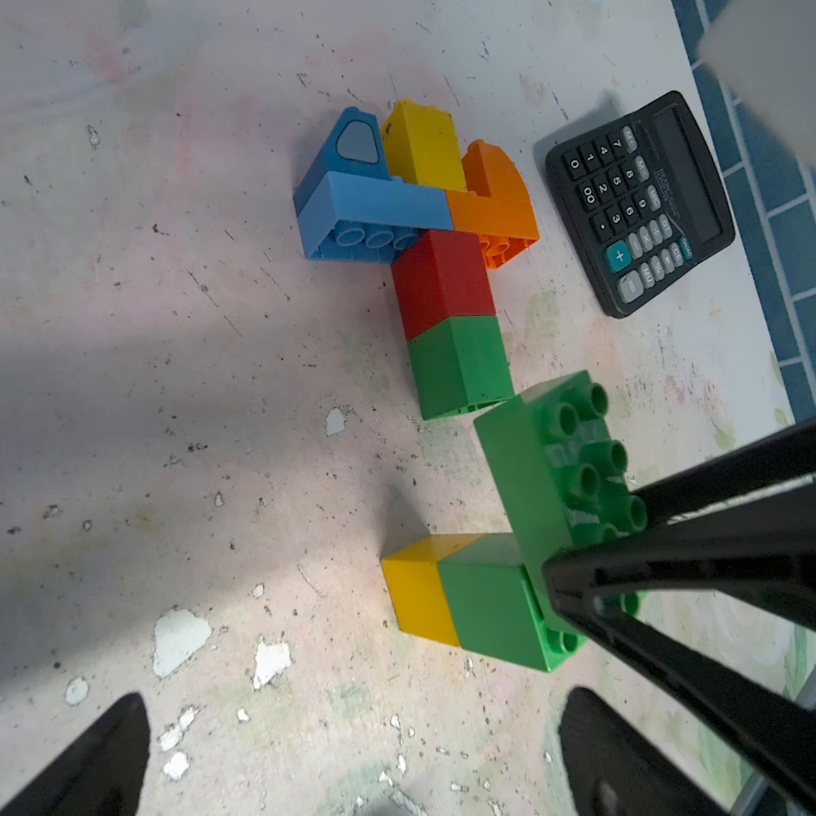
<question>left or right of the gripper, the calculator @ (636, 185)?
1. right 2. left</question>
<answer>1</answer>
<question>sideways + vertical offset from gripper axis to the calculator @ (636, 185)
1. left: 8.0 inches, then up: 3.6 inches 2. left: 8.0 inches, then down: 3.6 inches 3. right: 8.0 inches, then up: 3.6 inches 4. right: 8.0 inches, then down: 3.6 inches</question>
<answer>3</answer>
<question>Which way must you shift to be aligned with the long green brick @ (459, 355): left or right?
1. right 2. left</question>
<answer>1</answer>
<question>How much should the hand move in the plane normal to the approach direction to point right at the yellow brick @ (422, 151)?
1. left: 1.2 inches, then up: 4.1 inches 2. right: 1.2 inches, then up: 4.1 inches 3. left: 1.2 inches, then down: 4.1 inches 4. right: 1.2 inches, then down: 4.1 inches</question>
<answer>2</answer>
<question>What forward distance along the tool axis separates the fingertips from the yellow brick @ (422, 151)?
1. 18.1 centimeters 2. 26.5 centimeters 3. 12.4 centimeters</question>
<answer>1</answer>
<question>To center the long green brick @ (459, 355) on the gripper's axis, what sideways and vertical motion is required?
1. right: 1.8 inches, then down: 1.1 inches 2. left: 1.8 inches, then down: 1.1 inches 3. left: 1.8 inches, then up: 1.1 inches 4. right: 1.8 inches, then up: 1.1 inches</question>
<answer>4</answer>
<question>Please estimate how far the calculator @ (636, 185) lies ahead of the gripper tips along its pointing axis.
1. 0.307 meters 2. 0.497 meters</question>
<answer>1</answer>
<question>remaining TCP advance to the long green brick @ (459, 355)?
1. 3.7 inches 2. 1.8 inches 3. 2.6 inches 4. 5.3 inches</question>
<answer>4</answer>
